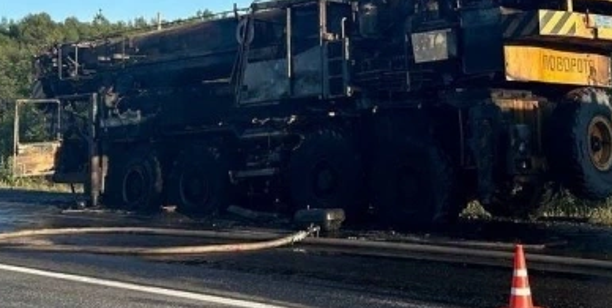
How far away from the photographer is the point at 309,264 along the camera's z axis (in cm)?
984

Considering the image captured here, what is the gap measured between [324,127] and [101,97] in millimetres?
5173

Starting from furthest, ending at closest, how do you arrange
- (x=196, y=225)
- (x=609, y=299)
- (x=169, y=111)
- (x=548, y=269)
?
(x=169, y=111)
(x=196, y=225)
(x=548, y=269)
(x=609, y=299)

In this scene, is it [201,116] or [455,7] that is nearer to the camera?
[455,7]

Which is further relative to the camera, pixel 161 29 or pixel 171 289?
pixel 161 29

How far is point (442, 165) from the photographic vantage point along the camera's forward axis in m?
12.5

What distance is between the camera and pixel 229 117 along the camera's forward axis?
51.7ft

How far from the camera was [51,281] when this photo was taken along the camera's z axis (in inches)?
361

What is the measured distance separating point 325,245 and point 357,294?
3.25 m

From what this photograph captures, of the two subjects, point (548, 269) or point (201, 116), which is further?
point (201, 116)

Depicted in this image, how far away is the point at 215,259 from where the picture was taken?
1042 centimetres

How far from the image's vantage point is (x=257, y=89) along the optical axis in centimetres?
1487

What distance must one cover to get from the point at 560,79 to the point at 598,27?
76 centimetres

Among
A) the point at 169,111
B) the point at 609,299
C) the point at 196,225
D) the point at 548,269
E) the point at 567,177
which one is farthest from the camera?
the point at 169,111

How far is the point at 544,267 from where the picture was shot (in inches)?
355

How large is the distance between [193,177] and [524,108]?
6.10 meters

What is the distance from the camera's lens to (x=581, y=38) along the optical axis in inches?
471

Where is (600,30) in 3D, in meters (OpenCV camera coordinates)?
(3.53, -1.48, 12.12)

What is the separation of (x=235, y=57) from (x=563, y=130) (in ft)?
18.3

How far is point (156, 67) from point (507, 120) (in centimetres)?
713

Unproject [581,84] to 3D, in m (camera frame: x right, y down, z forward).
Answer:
(3.44, -0.87, 12.63)

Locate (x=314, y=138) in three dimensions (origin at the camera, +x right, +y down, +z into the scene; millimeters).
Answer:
(125, -216, 14088)

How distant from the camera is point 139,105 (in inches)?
679
